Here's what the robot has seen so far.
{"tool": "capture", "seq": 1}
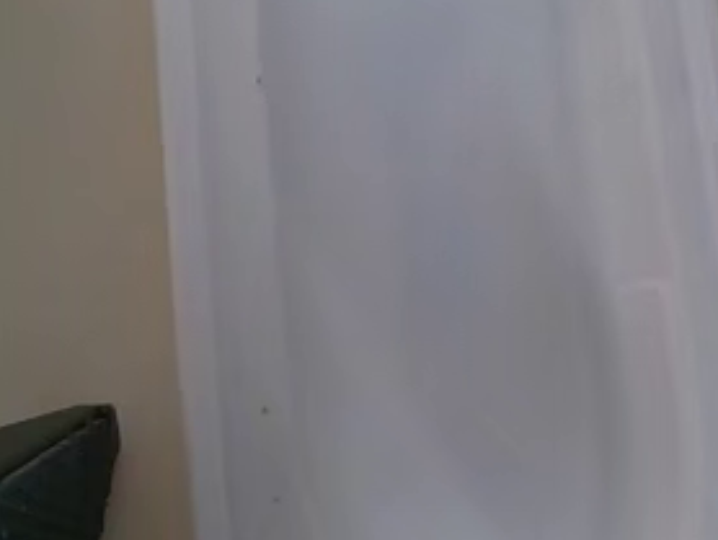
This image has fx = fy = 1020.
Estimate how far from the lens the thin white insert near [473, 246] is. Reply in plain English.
The distance from the camera to the thin white insert near [473, 246] is 13.0 cm.
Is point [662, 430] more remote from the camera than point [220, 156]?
Yes
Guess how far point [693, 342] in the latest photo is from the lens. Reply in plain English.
The distance from the camera to point [693, 342] in the latest photo comes out to 14.3 cm.
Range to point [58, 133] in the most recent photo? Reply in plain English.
The z-distance from the camera to point [58, 133] in the most recent photo is 10.7 cm.
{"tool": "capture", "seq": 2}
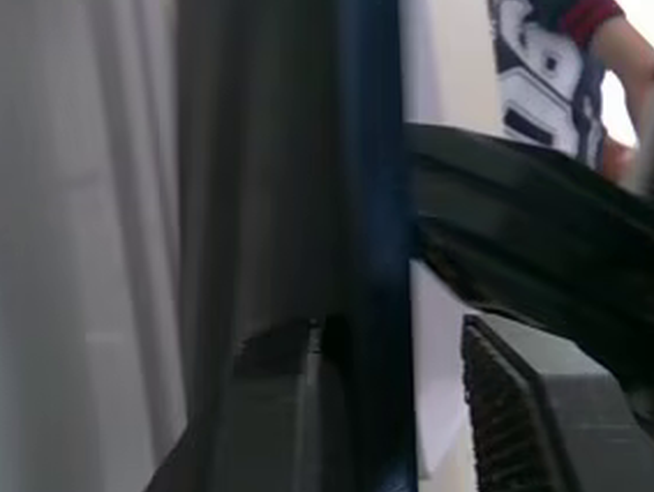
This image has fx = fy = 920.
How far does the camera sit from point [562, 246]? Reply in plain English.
The distance from the camera to point [562, 246] is 16.2 cm.
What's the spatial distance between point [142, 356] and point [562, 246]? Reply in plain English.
Measured point to point, point [142, 356] and point [562, 246] are 8.9 cm apart.
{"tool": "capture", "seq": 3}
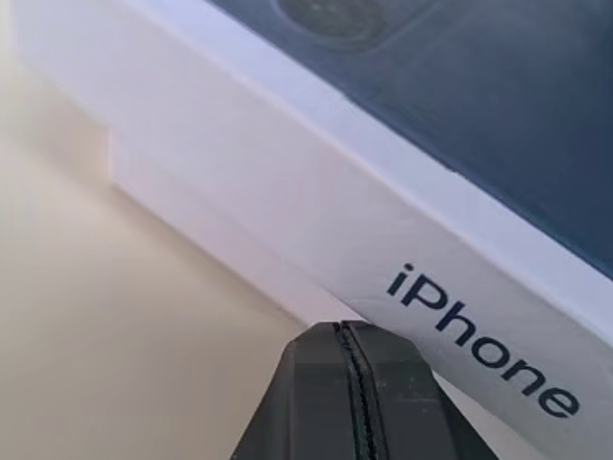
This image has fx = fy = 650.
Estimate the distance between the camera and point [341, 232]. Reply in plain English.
The camera is separated from point [341, 232] by 9.0 cm.
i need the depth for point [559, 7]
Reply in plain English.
Point [559, 7] appears at a camera distance of 12.5 cm.
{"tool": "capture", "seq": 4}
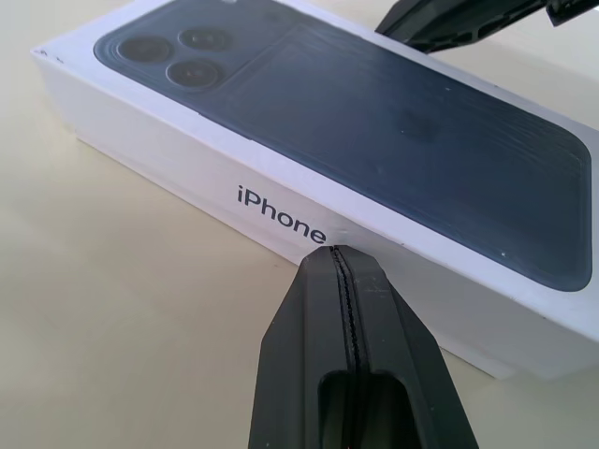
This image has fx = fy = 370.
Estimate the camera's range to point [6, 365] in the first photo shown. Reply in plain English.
Looking through the camera, point [6, 365] in the first photo shown is about 9.9 cm away.
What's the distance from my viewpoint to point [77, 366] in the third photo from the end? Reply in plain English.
The distance from the camera to point [77, 366] in the third photo from the end is 17.1 cm.
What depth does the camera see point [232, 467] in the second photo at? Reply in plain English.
The depth of point [232, 467] in the second photo is 6.8 cm.
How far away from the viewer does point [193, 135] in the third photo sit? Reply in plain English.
Point [193, 135] in the third photo sits 9.7 cm from the camera.
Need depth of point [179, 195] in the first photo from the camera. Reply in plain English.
The distance from the camera to point [179, 195] in the first photo is 10.3 cm.
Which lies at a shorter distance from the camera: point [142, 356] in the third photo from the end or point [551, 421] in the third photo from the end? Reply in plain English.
In the comparison between point [142, 356] in the third photo from the end and point [551, 421] in the third photo from the end, the closer to the camera is point [551, 421] in the third photo from the end.
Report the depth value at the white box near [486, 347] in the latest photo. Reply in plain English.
Along the camera's viewing axis, the white box near [486, 347] in the latest photo is 10.3 cm out.
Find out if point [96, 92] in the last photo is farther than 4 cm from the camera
Yes
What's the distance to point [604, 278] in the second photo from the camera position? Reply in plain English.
Point [604, 278] in the second photo lies at roughly 16.4 cm from the camera.
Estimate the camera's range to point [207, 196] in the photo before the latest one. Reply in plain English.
The distance from the camera to point [207, 196] in the photo before the latest one comes out to 10.1 cm.
